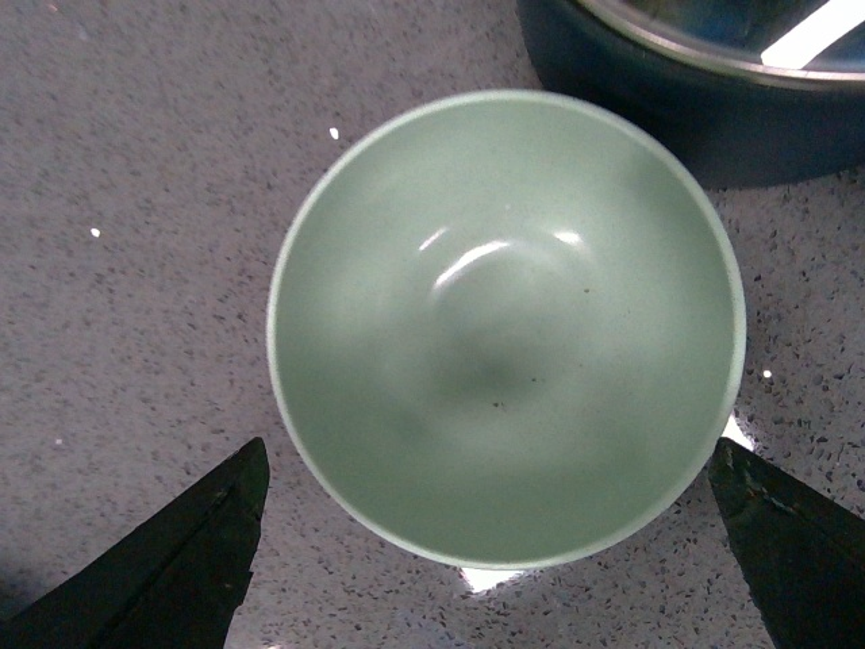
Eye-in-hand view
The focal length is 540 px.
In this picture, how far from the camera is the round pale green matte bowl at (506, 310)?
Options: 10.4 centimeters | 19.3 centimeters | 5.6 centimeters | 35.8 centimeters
19.3 centimeters
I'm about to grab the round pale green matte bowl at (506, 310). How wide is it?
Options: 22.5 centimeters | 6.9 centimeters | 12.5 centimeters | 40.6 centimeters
12.5 centimeters
